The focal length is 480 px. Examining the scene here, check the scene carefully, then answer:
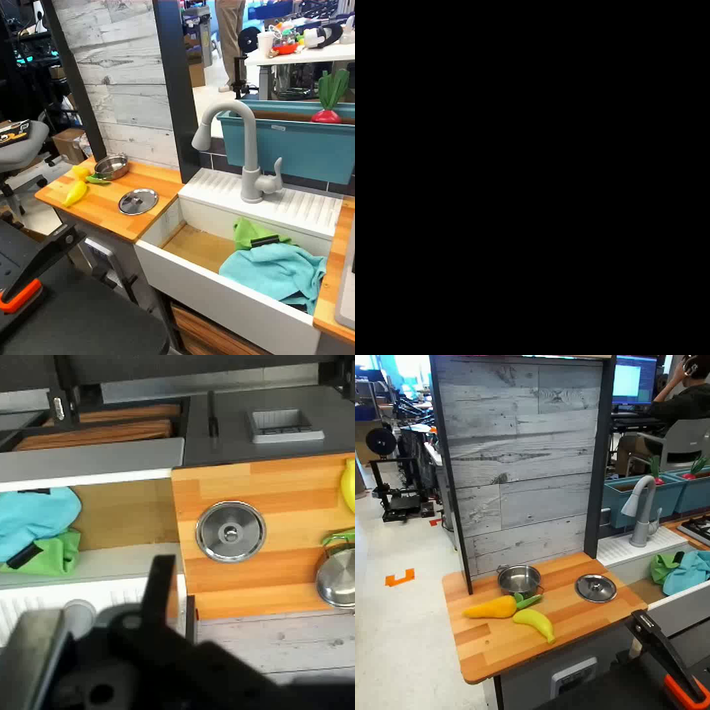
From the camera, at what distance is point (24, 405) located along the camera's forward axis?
1.210 metres

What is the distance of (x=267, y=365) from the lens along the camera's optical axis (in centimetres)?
55.4

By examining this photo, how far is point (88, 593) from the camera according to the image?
0.752 metres

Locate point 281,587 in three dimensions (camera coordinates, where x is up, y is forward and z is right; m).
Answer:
(-0.084, 0.717, 0.156)

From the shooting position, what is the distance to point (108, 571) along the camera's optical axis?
0.773m

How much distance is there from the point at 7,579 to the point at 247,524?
0.384m

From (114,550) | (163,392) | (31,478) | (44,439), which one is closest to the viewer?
(31,478)

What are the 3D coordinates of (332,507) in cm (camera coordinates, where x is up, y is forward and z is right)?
(3.5, 65.0, 21.4)

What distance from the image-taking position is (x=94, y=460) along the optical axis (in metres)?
0.762

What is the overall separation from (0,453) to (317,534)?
0.554 meters

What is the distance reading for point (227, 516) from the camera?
66.7 cm

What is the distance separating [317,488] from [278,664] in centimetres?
24.6

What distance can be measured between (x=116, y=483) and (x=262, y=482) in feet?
0.768

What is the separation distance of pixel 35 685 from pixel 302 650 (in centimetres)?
62.6

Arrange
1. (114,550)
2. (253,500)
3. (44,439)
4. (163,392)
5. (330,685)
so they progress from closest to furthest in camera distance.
(330,685) → (253,500) → (114,550) → (44,439) → (163,392)

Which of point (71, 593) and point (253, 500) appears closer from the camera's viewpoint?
point (253, 500)

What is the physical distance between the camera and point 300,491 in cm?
64.4

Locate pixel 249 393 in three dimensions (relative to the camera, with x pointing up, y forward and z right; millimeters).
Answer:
(332, 1129, 172)

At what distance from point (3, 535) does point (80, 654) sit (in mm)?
683

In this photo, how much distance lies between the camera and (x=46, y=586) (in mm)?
754

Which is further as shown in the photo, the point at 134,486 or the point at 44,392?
the point at 44,392

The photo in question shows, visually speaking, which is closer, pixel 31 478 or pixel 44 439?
pixel 31 478

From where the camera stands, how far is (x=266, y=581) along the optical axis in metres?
0.712
